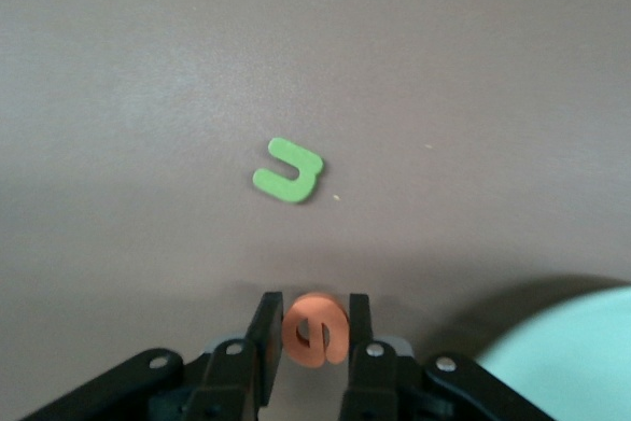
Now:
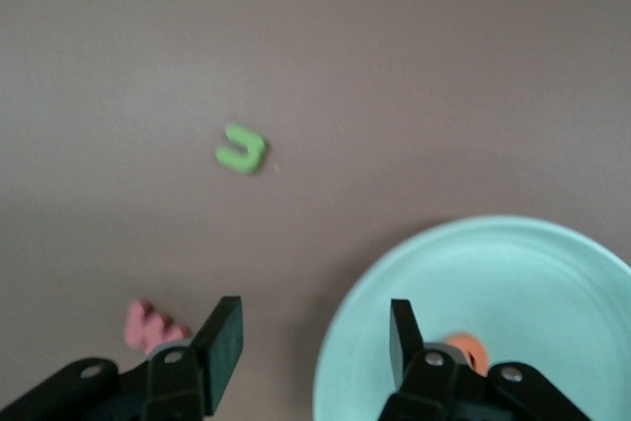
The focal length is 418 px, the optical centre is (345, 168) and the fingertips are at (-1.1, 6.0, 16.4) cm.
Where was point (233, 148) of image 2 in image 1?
[278, 168]
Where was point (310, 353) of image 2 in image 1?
out of view
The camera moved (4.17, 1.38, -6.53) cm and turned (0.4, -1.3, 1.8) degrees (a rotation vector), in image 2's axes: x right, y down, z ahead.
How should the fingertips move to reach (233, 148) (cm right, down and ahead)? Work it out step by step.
Match in image 1: (278, 168)
Lens distortion: small
Without the rotation = (278, 168) rotated by (-0.4, 1.3, -1.8) degrees = (288, 173)
Shift in x = 288 − 233 = 55 px
Pixels from centre = 288 − 345 = -57 px
Depth = (focal length × move right − pixels from centre × move ahead) / shift = (418 × 4.17 − (-57) × (-6.53)) / 55 = (1743.06 − 372.21) / 55 = 1370.85 / 55 = 24.9 cm
Right of the camera = (x − centre x) × depth / focal length = (233 − 345) × 24.9 / 418 = -6.7 cm
Down from the camera = (y − centre y) × depth / focal length = (148 − 168) × 24.9 / 418 = -1.2 cm
Offset = (right, down, depth) − fingertips = (-6.7, -1.2, 24.9) − (-1.1, 6.0, 16.4) = (-5.6, -7.2, 8.5) cm
Between the fingers? no
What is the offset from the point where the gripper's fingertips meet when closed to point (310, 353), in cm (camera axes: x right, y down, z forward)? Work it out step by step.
Match in image 1: out of view, so can't triangulate
Estimated depth ≈ 24.5 cm
Right of the camera = (x − centre x) × depth / focal length = (310 − 345) × 24.5 / 418 = -2.1 cm
Down from the camera = (y − centre y) × depth / focal length = (353 − 168) × 24.5 / 418 = 10.8 cm
Offset = (right, down, depth) − fingertips = (-2.1, 10.8, 24.5) − (-1.1, 6.0, 16.4) = (-1.0, 4.8, 8.1) cm
Between the fingers? no
